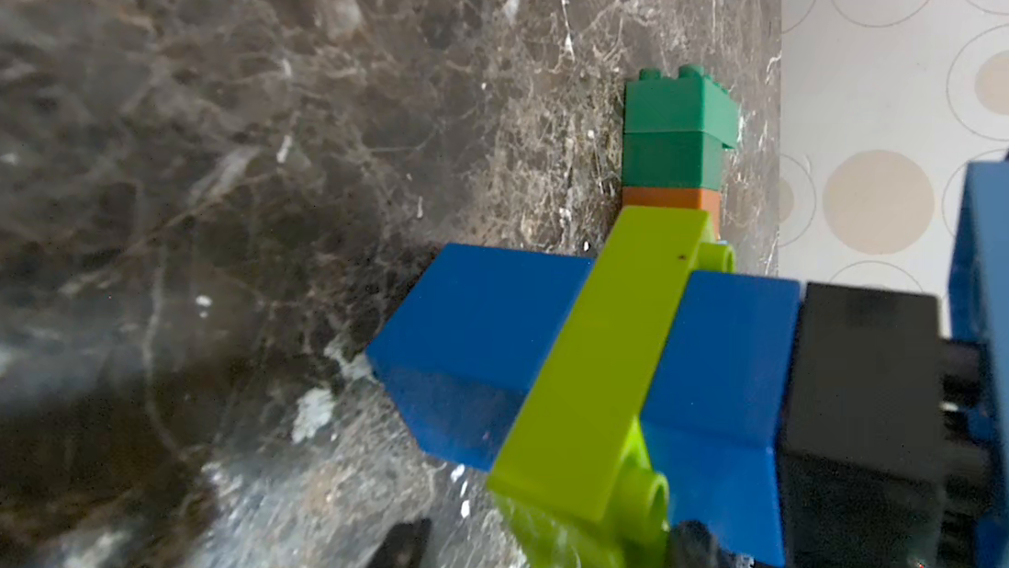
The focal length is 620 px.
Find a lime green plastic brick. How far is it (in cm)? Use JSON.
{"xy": [580, 493], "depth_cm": 8.8}
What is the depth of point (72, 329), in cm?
7.7
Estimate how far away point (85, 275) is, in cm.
7.8
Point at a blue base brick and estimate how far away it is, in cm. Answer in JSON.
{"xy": [709, 416], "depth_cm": 9.0}
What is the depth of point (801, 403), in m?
0.087
